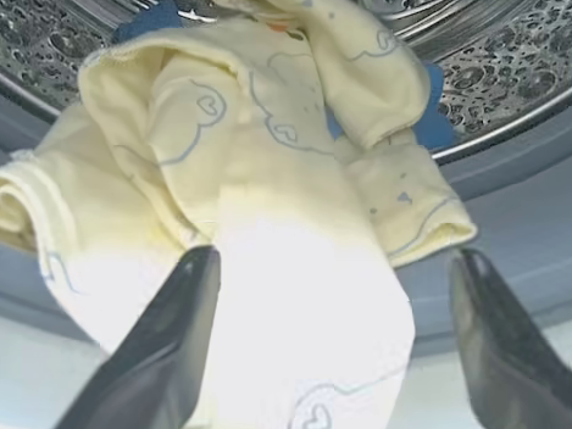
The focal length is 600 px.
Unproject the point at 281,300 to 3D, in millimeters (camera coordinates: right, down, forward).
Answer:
(-1, 25, 175)

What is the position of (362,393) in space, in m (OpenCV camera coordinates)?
(0.022, 0.052, 0.174)

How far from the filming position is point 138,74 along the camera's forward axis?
0.232m

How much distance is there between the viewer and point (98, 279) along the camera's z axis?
169 mm

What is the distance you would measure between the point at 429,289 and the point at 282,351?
4.8 centimetres

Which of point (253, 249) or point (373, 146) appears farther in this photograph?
point (373, 146)

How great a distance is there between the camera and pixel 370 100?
0.859 feet

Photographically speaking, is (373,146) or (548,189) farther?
(373,146)

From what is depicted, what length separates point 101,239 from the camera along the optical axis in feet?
0.580

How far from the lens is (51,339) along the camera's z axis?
7.63 inches

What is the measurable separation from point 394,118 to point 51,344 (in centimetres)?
15.9

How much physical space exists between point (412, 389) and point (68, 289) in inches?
4.74

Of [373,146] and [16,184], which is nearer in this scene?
[16,184]

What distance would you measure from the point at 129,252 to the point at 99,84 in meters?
0.082

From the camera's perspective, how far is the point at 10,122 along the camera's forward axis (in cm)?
21.3

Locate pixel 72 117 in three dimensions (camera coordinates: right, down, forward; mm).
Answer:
(-77, -35, 219)

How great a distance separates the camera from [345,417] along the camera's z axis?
6.88 inches

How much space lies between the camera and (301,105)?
0.754 ft

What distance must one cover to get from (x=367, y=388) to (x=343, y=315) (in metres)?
0.022

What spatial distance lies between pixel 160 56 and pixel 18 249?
0.319ft

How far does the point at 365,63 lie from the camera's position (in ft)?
0.849
